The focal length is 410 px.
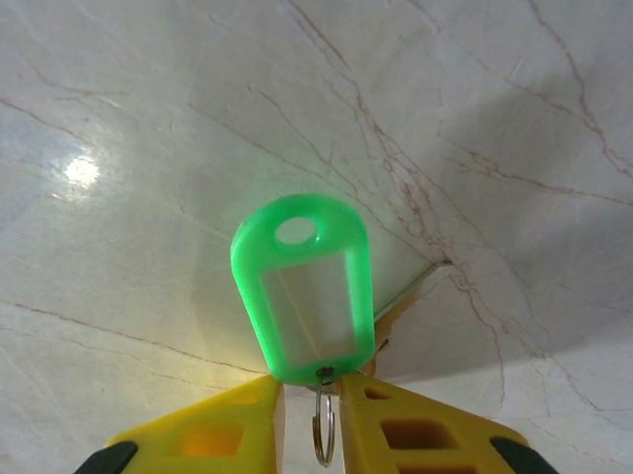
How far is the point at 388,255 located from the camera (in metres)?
0.077

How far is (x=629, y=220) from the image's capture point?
0.256ft

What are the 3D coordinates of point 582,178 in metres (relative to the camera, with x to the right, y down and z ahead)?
(0.046, -0.010, 0.072)

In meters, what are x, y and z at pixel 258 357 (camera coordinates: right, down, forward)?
(-0.012, 0.026, 0.088)

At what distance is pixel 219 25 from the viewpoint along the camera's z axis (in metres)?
0.053

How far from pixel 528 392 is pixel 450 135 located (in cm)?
7.7

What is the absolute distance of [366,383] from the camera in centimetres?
8.4

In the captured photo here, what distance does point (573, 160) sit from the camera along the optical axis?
0.070 m

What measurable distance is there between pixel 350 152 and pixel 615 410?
0.363 ft

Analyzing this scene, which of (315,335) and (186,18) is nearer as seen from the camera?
(186,18)

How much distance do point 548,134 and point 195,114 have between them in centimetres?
5.5

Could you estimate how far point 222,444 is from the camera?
2.85 inches

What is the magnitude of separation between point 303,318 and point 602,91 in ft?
0.196

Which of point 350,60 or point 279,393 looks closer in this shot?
point 350,60

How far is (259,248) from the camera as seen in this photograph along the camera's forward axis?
6.6 cm

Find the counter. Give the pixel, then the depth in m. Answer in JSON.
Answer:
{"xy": [131, 115], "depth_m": 0.058}

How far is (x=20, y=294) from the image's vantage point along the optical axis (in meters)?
0.073
